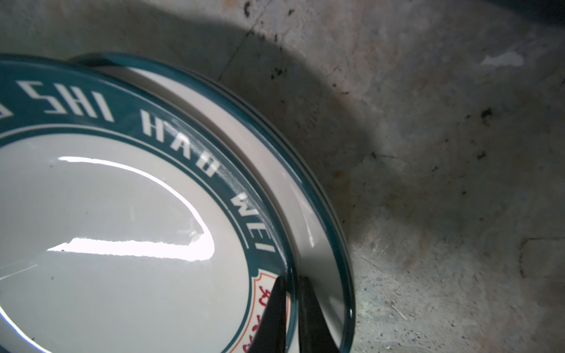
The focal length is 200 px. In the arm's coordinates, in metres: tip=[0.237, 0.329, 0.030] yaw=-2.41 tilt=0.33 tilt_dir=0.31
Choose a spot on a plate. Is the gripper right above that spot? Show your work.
Plate: pixel (146, 251)
Where the gripper would land: (299, 254)
Gap right in the image ≈ -0.078 m
Gap up in the image ≈ 0.006 m
Image right, in the arm's axes = (cos(yaw), sin(yaw)) = (cos(-2.41), sin(-2.41)) = (-0.744, -0.668)
Image up, in the arm's axes = (-sin(yaw), cos(yaw)) = (0.668, -0.744)
Move = gap right * image right + gap up * image up = -0.078 * (-0.744, -0.668) + 0.006 * (0.668, -0.744) = (0.062, 0.048) m
New position = tip + move = (0.237, 0.329) + (0.062, 0.048) = (0.299, 0.377) m
Length of the move = sqrt(0.062^2 + 0.048^2) = 0.078 m
Lined up (within 0.02 m)? 0.078 >= 0.02, so no
